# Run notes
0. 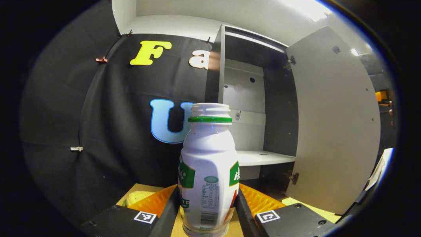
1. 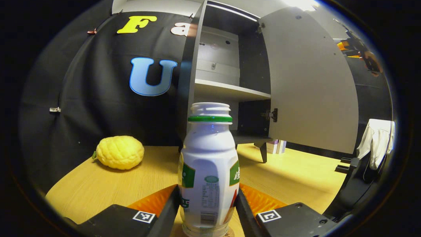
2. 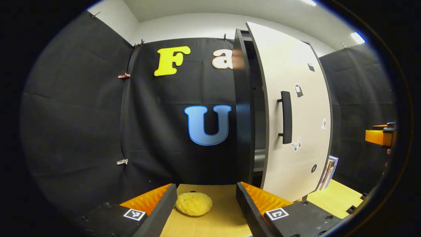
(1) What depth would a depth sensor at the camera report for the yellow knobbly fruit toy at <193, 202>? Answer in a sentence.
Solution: The yellow knobbly fruit toy at <193, 202> has a depth from the camera of 43.0 centimetres.
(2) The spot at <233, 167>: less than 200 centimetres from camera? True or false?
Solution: true
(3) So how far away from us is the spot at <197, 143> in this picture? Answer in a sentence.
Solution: Measured from the camera, the spot at <197, 143> is 82.3 centimetres away.
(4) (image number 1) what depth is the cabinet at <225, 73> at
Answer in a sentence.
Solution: The distance from the camera to the cabinet at <225, 73> is 69.9 centimetres.
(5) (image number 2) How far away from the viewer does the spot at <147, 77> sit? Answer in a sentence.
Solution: Looking through the camera, the spot at <147, 77> is about 79.6 centimetres away.
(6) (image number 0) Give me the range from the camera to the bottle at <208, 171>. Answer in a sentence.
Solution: The distance from the camera to the bottle at <208, 171> is 8.4 centimetres.
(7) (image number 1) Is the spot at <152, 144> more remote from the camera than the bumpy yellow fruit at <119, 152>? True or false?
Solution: true
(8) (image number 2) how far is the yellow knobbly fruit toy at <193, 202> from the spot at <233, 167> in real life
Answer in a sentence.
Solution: Going straight from the spot at <233, 167> to the yellow knobbly fruit toy at <193, 202> covers 45.9 centimetres.
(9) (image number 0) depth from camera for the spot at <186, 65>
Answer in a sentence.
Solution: The estimated depth of the spot at <186, 65> from the camera is 82.5 centimetres.
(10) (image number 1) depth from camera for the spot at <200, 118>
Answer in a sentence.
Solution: Relative to the camera, the spot at <200, 118> sits at a depth of 9.4 centimetres.
